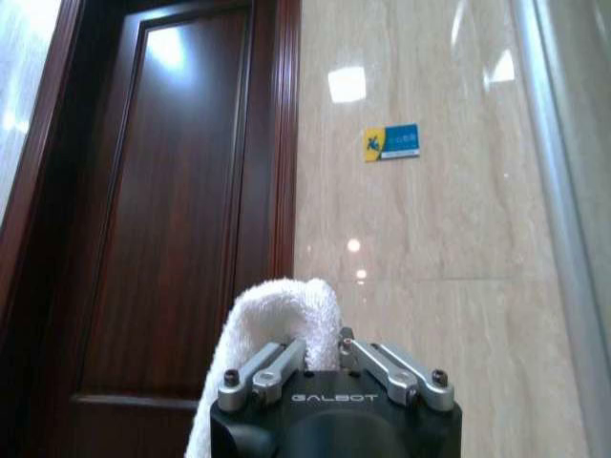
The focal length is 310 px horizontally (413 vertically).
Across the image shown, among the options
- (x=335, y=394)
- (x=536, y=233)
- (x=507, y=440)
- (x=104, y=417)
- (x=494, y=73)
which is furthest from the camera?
(x=104, y=417)

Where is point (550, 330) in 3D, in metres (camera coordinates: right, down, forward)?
(0.456, 0.135, 0.576)

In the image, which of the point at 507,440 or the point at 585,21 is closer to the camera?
the point at 507,440

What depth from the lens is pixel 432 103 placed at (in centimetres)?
73.1

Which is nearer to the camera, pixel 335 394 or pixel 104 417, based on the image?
pixel 335 394

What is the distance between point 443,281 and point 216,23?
94.0 cm

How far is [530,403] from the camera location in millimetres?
554

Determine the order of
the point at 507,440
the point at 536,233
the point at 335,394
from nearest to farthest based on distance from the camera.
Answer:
the point at 335,394 < the point at 507,440 < the point at 536,233

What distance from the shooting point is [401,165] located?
2.328 ft

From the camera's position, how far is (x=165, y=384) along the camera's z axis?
801 millimetres

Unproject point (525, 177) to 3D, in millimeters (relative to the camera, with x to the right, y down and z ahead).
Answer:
(462, -92, 651)

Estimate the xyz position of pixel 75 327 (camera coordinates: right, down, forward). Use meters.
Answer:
(-0.684, 0.204, 0.893)

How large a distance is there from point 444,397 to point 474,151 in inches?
26.32

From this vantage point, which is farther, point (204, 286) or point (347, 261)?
point (204, 286)

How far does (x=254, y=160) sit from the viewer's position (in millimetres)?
907

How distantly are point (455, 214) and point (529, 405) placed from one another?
29.8 centimetres

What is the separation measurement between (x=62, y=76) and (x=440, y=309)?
48.55 inches

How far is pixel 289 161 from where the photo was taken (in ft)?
2.446

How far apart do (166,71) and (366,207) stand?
31.45 inches

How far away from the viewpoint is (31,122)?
950 millimetres

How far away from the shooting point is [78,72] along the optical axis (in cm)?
103.6

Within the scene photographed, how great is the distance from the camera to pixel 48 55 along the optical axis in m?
1.014

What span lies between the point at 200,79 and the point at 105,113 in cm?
37.5
